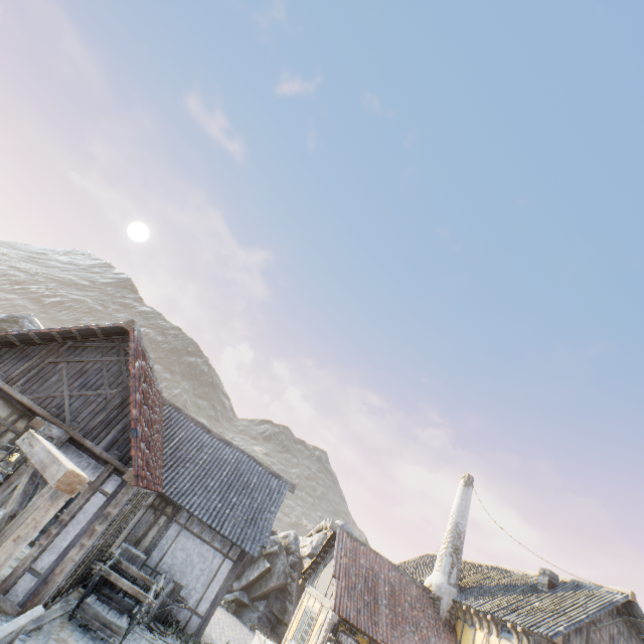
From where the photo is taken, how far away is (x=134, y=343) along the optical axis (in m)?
8.98

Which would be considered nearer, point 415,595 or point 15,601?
point 15,601

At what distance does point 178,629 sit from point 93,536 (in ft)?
21.2

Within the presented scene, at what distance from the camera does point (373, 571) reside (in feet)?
49.5

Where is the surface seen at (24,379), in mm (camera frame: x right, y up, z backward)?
(-7683, -1495, -8320)

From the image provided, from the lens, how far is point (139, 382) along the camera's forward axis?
9.08 m

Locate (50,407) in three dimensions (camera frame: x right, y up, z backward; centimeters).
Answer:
(-695, -218, -825)

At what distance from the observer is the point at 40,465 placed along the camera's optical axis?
3.42 meters

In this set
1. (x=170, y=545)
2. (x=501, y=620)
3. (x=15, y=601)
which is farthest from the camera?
(x=501, y=620)

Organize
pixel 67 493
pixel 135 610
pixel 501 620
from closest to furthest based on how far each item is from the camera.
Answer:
pixel 67 493 < pixel 135 610 < pixel 501 620

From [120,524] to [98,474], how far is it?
7.72ft

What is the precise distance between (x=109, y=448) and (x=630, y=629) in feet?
65.9

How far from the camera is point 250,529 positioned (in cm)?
1259

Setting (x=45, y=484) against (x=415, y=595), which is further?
(x=415, y=595)

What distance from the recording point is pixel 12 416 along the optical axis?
813cm

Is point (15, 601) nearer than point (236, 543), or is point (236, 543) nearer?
point (15, 601)

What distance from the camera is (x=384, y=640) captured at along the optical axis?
41.0 ft

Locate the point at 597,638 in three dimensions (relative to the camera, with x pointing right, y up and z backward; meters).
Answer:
(10.35, -11.90, -12.11)

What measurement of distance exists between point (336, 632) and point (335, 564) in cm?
217

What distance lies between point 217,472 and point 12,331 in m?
9.19

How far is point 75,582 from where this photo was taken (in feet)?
27.9

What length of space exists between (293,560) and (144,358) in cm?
1819

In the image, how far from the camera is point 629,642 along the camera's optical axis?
12.4 m
